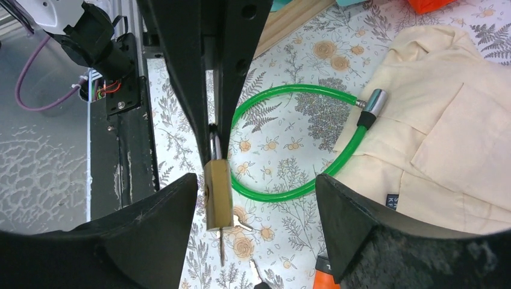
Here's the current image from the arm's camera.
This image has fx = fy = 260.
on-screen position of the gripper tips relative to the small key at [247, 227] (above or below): above
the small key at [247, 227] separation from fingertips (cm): 24
